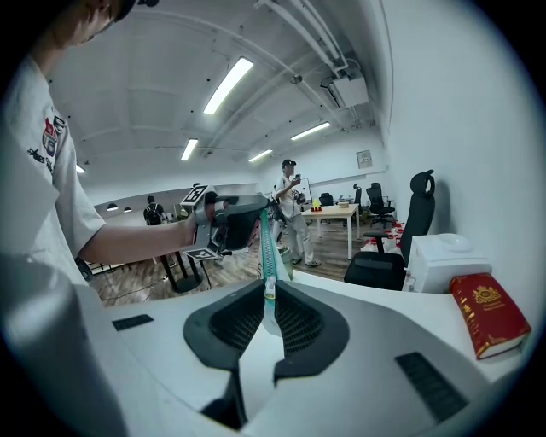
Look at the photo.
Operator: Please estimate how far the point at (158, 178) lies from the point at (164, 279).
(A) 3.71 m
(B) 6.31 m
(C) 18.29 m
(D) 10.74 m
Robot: A
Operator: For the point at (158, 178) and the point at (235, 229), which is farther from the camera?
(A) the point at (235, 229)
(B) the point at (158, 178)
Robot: B
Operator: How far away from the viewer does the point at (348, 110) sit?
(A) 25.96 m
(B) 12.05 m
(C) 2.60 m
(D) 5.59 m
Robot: C
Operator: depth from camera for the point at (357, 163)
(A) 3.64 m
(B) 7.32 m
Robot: A
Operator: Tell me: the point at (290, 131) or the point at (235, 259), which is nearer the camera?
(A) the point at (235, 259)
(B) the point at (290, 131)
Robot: A
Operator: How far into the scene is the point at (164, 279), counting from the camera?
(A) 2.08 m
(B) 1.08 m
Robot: A
